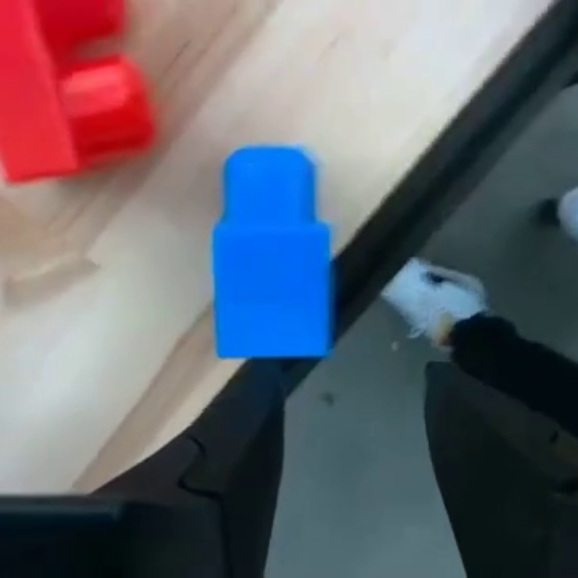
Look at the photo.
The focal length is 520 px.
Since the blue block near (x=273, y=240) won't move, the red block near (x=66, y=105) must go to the right in the image to meet it.
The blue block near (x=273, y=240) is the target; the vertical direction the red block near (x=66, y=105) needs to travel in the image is down.
